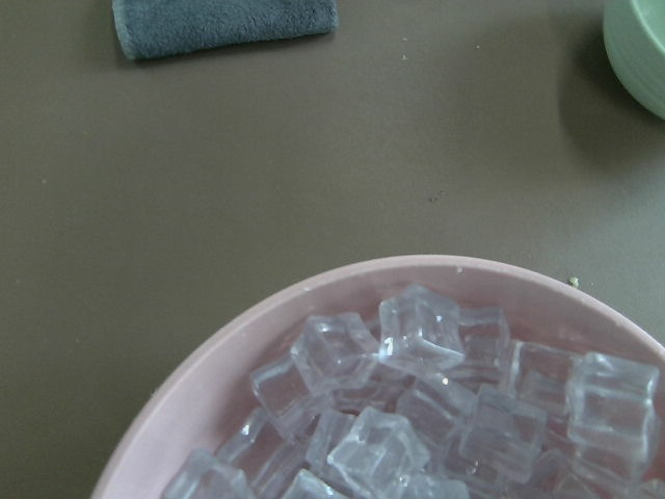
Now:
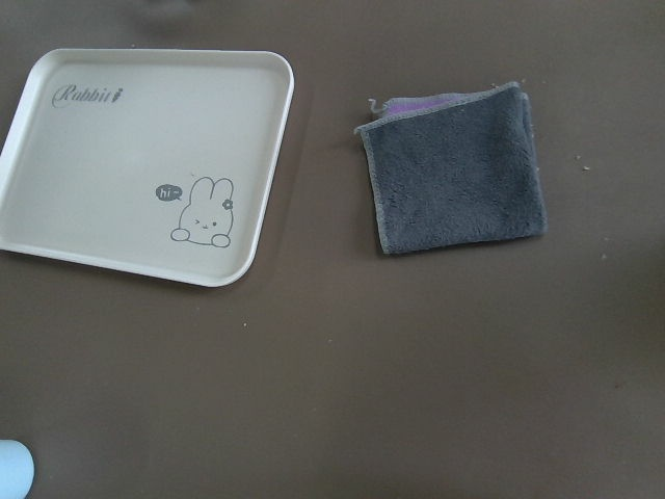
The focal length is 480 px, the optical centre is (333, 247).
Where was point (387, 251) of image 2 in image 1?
[129, 50]
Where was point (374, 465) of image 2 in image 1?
[112, 344]
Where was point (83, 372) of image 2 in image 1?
out of view
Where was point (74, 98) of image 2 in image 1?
out of view
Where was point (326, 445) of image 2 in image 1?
[35, 329]
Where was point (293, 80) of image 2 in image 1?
out of view
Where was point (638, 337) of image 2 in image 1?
[446, 142]
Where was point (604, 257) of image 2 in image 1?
[404, 58]
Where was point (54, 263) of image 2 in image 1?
out of view
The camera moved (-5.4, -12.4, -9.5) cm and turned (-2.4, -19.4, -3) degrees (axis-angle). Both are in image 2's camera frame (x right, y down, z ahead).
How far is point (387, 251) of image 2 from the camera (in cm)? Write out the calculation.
Same point in image 1: (129, 50)
Lens distortion: small
Without the rotation = (129, 50) rotated by (2.4, 19.4, 3) degrees = (311, 36)
Disparity in y = 36 - 251 = -215 px
Pixels from centre = 36 - 247 = -211 px
Depth = (focal length * move down - pixels from centre * move ahead) / disparity = (480 * (-12.4) - (-211) * (-9.5)) / (-215) = (-5952 - 2004.5) / (-215) = -7956.5 / (-215) = 37.0 cm
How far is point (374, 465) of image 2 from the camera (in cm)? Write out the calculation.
Same point in image 1: (112, 344)
Lens distortion: small
Without the rotation = (112, 344) rotated by (2.4, 19.4, 3) degrees = (285, 309)
Disparity in y = 309 - 465 = -156 px
Pixels from centre = 309 - 247 = 62 px
Depth = (focal length * move down - pixels from centre * move ahead) / disparity = (480 * (-12.4) - 62 * (-9.5)) / (-156) = (-5952 - (-589)) / (-156) = -5363 / (-156) = 34.4 cm
